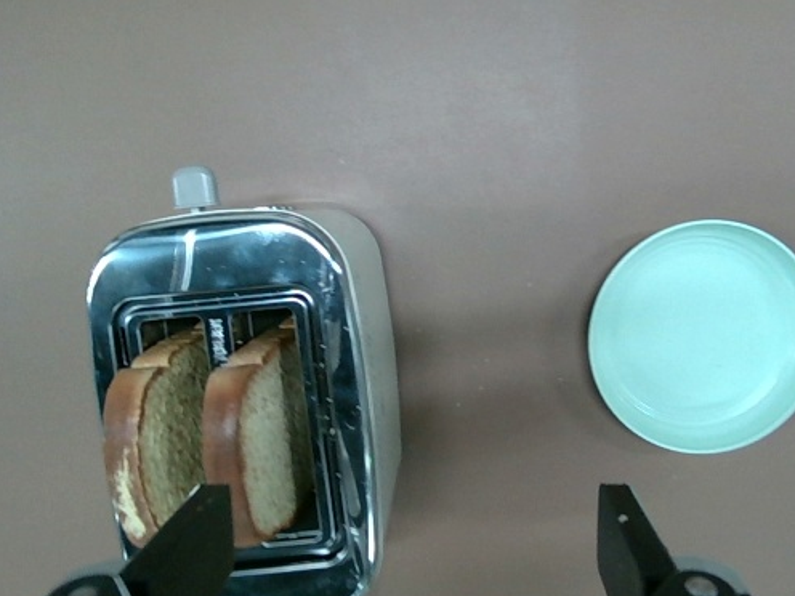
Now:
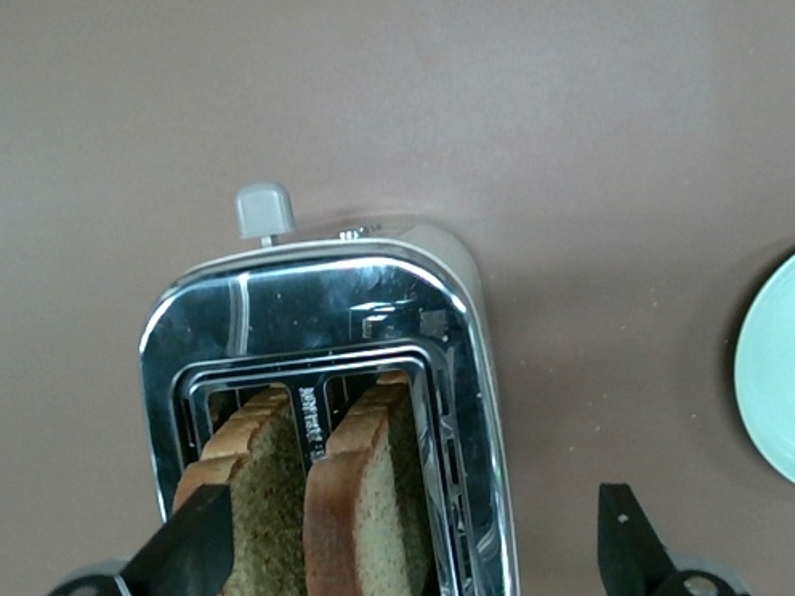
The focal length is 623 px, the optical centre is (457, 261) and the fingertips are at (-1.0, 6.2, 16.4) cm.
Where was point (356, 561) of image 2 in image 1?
[241, 439]
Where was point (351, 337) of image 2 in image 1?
[251, 281]
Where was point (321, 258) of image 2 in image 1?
[230, 221]
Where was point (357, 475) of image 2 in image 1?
[246, 379]
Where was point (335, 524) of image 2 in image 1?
[226, 411]
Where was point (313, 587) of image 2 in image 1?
[207, 456]
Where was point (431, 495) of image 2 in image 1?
[309, 407]
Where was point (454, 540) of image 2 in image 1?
[326, 443]
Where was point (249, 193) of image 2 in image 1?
[183, 173]
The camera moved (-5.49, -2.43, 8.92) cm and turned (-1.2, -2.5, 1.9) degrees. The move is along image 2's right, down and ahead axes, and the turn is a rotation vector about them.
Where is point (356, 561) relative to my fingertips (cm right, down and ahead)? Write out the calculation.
Same point in image 1: (241, 439)
Lens distortion: small
Corrected for the turn = (241, 439) rotated by (1.2, 2.5, -1.9) degrees = (278, 429)
Shift in y = 429 - 561 = -132 px
Pixels from centre = 429 - 261 = 168 px
Depth = (focal length * move down - pixels from centre * move ahead) / shift = (623 * (-2.43) - 168 * 8.92) / (-132) = (-1513.89 - 1498.56) / (-132) = -3012.45 / (-132) = 22.8 cm
Right of the camera = (x - centre x) * depth / focal length = (356 - 457) * 22.8 / 623 = -3.7 cm
Down from the camera = (y - centre y) * depth / focal length = (561 - 261) * 22.8 / 623 = 11.0 cm
Offset = (right, down, depth) - fingertips = (-3.7, 11.0, 22.8) - (-1.0, 6.2, 16.4) = (-2.7, 4.8, 6.4) cm
If I closed now, would that point be between the fingertips? no
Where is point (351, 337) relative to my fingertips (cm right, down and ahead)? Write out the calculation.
Same point in image 1: (251, 281)
Lens distortion: small
Corrected for the turn = (251, 281) rotated by (1.2, 2.5, -1.9) degrees = (281, 274)
Shift in x = 281 - 351 = -70 px
Pixels from centre = 281 - 457 = -176 px
Depth = (focal length * move right - pixels from centre * move ahead) / shift = (623 * (-5.49) - (-176) * 8.92) / (-70) = (-3420.27 - (-1569.92)) / (-70) = -1850.35 / (-70) = 26.4 cm
Right of the camera = (x - centre x) * depth / focal length = (351 - 457) * 26.4 / 623 = -4.5 cm
Down from the camera = (y - centre y) * depth / focal length = (337 - 261) * 26.4 / 623 = 3.2 cm
Offset = (right, down, depth) - fingertips = (-4.5, 3.2, 26.4) - (-1.0, 6.2, 16.4) = (-3.5, -3.0, 10.0) cm
If I closed now, would that point be between the fingertips? no
